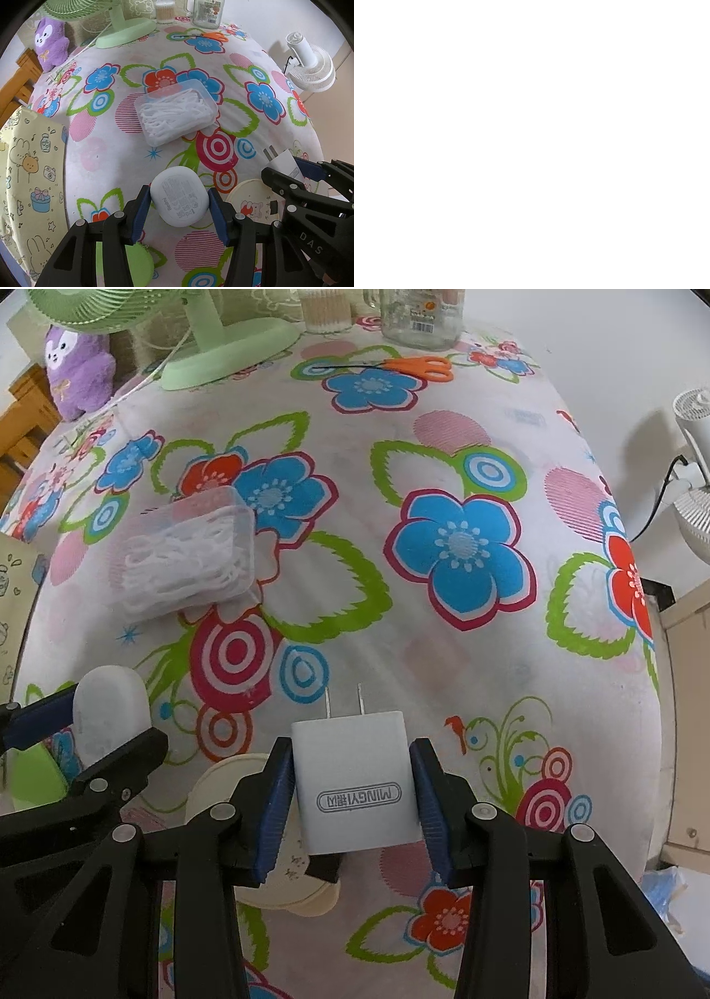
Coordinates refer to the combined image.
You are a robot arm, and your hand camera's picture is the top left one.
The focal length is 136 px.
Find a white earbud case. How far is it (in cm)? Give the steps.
Location: (179, 200)
Endpoints: (156, 209), (202, 183)
Span in the image = √((202 − 156)² + (209 − 183)²) = 53 px
Actual span ≈ 4.4 cm
Distance from the camera = focal length × actual span / span in the image = 136 × 4.4 / 53 = 11.3 cm
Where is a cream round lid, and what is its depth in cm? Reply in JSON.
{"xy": [250, 199], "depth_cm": 13.2}
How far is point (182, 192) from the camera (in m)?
0.105
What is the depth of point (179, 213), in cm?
10.1
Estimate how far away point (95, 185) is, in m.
0.143
